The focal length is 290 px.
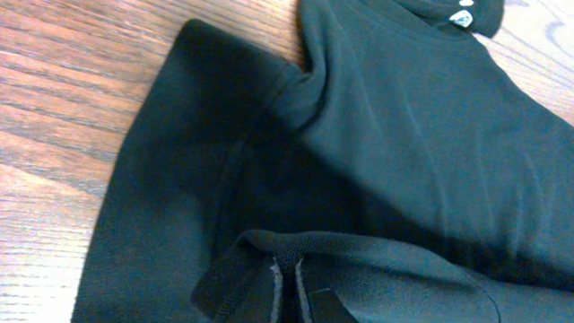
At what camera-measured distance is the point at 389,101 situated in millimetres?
245

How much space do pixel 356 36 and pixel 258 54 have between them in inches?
3.56

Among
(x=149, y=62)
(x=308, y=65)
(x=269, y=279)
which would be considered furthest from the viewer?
(x=308, y=65)

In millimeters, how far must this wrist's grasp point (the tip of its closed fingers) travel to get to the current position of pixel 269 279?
24

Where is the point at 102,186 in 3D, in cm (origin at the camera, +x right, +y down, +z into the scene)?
(-10.3, 1.4, 16.0)

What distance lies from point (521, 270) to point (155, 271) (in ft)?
1.044

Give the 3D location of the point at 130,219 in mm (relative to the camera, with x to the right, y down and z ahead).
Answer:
(-88, 32, 160)

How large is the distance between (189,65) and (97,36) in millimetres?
53

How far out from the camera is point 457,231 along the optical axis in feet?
0.833

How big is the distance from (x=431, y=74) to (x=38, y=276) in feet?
1.042

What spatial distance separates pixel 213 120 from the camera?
0.186 m

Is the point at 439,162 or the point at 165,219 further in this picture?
the point at 439,162

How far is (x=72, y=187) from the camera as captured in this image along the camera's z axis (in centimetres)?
15.4

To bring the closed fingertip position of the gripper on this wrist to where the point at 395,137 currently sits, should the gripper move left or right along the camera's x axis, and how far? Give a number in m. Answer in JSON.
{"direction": "right", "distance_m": 0.089}

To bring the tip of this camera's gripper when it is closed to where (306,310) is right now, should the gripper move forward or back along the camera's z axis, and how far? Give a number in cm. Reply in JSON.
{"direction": "back", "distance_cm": 3.2}

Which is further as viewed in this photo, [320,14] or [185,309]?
[320,14]

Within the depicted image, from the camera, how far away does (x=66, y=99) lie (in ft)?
0.522

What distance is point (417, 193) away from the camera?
0.243 metres

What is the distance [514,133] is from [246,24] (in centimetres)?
28.9

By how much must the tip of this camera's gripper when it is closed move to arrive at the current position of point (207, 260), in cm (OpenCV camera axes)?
(-4.7, 2.4, 7.5)

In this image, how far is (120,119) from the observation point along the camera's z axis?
0.168 m

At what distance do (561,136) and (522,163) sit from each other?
0.077 metres

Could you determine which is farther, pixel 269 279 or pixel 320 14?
pixel 320 14

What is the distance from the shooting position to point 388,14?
0.828ft

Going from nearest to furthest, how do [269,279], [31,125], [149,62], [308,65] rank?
[269,279], [31,125], [149,62], [308,65]

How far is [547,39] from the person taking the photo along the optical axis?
1.218ft

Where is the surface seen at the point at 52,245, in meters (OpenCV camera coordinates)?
(-0.122, 0.043, 0.148)
